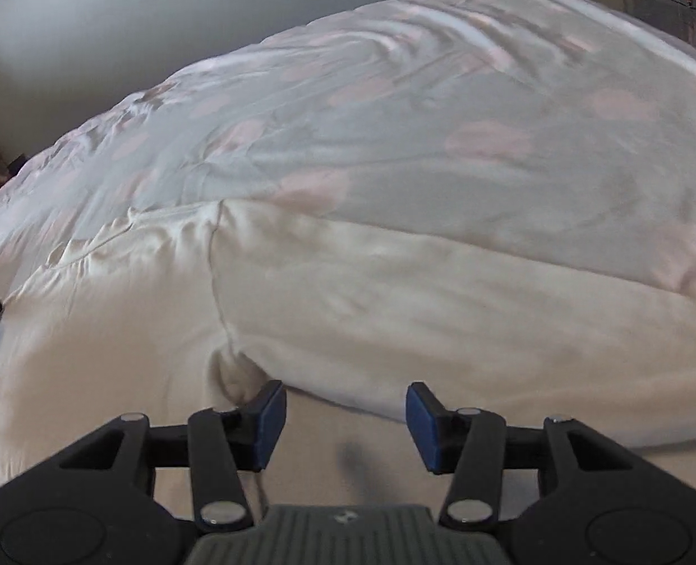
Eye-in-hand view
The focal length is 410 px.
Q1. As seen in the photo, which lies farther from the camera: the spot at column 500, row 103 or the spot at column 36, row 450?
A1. spot at column 500, row 103

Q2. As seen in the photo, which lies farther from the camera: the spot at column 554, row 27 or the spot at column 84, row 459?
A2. spot at column 554, row 27

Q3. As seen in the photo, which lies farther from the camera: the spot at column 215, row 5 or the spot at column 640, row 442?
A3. spot at column 215, row 5

